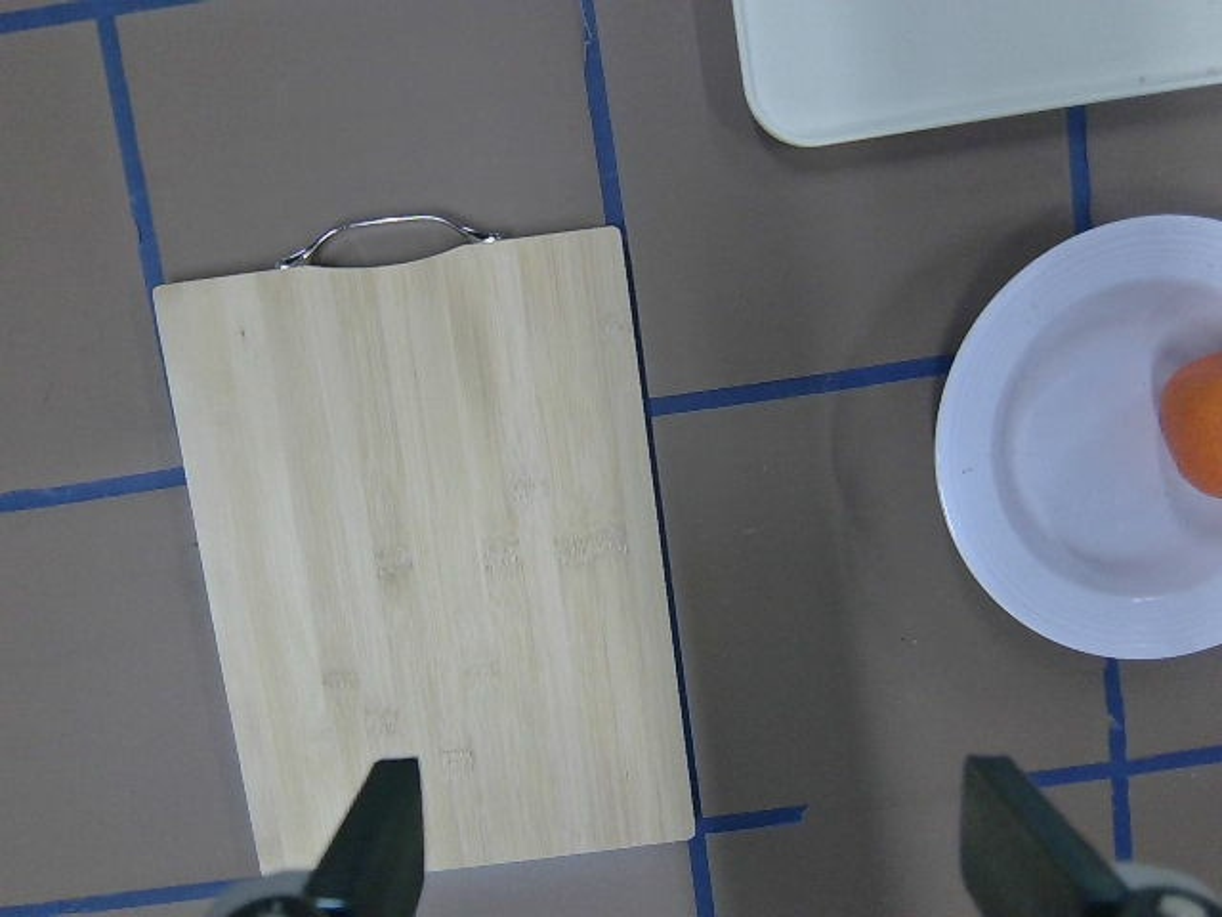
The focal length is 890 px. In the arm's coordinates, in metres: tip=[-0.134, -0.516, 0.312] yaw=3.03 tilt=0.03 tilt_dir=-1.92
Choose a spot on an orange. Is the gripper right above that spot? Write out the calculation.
Orange: at (1190, 409)
Where the gripper would land: (639, 521)
Offset right in the image ≈ 0.265 m
Offset up in the image ≈ 0.055 m
Image right, in the arm's axes = (cos(yaw), sin(yaw)) = (cos(3.03), sin(3.03)) = (-0.994, 0.111)
Image up, in the arm's axes = (-sin(yaw), cos(yaw)) = (-0.111, -0.994)
Move = offset right × image right + offset up × image up = 0.265 × (-0.994, 0.111) + 0.055 × (-0.111, -0.994) = (-0.270, -0.025) m
Goal = tip + move = (-0.134, -0.516) + (-0.270, -0.025) = (-0.404, -0.541) m
Length of the move = √((-0.270)² + (-0.025)²) = 0.271 m
Lined up (within 0.02 m)? 0.271 ≥ 0.02, so no
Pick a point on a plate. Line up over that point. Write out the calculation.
Plate: at (1075, 520)
Where the gripper would land: (639, 521)
Offset right in the image ≈ 0.230 m
Offset up in the image ≈ -0.003 m
Image right, in the arm's axes = (cos(yaw), sin(yaw)) = (cos(3.03), sin(3.03)) = (-0.994, 0.111)
Image up, in the arm's axes = (-sin(yaw), cos(yaw)) = (-0.111, -0.994)
Move = offset right × image right + offset up × image up = 0.230 × (-0.994, 0.111) + (-0.003) × (-0.111, -0.994) = (-0.228, 0.029) m
Goal = tip + move = (-0.134, -0.516) + (-0.228, 0.029) = (-0.362, -0.487) m
Length of the move = √((-0.228)² + 0.029²) = 0.230 m
Lined up before moving (within 0.02 m)? 0.230 ≥ 0.02, so no
